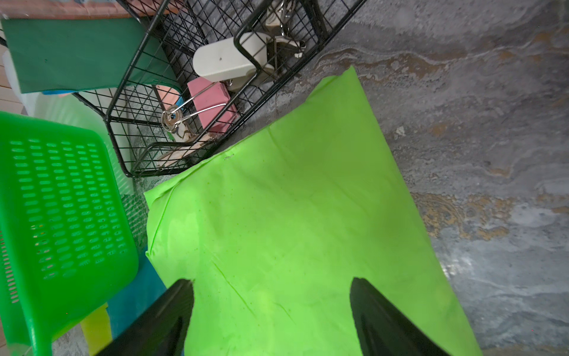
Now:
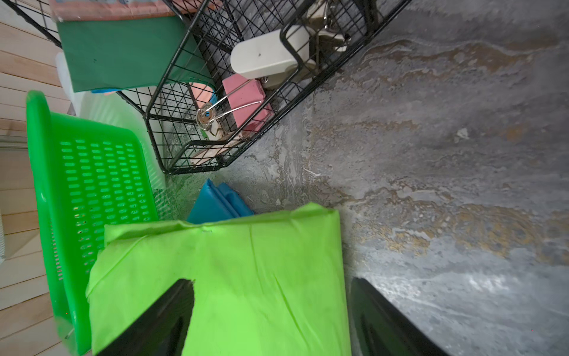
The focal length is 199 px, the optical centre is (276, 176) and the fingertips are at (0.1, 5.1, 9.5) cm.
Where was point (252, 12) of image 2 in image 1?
[216, 17]
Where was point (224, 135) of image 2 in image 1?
[191, 137]
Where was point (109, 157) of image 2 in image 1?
[68, 158]
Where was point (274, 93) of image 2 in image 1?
[236, 95]
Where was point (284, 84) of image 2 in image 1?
[245, 87]
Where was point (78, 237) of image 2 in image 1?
[36, 250]
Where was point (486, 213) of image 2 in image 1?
[421, 199]
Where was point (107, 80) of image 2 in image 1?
[61, 81]
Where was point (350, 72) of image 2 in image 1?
[307, 77]
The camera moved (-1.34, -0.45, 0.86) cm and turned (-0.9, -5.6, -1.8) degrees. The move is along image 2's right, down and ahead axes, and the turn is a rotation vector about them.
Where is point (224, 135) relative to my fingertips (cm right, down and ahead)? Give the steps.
Match in image 1: (191, 137)
Lens distortion: small
With the camera's turn undone = (191, 137) rotated by (0.9, 5.6, 1.8) degrees = (214, 133)
Shift in x = 214 - 224 = -10 px
Pixels from centre = 214 - 276 = -62 px
Depth = (focal length · move right - pixels from centre · move ahead) / shift = (199 · (-1.34) - (-62) · 0.86) / (-10) = (-266.66 - (-53.32)) / (-10) = -213.34 / (-10) = 21.3 cm
Right of the camera ≈ -5.6 cm
Down from the camera ≈ -4.1 cm
From the fingertips = (right, down, depth) - fingertips = (-5.6, -4.1, 21.3) - (0.1, 5.1, 9.5) = (-5.7, -9.2, 11.8) cm
If I closed now, would that point be between the fingertips? no
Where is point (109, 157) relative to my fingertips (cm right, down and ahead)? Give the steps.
Match in image 1: (68, 158)
Lens distortion: small
With the camera's turn undone = (68, 158) rotated by (0.9, 5.6, 1.8) degrees = (105, 151)
Shift in y = 151 - 157 = -6 px, too small to triangulate
Depth ≈ 24.2 cm
Right of the camera ≈ -20.3 cm
Down from the camera ≈ -2.1 cm
From the fingertips = (right, down, depth) - fingertips = (-20.3, -2.1, 24.2) - (0.1, 5.1, 9.5) = (-20.4, -7.2, 14.7) cm
If I closed now, would that point be between the fingertips? no
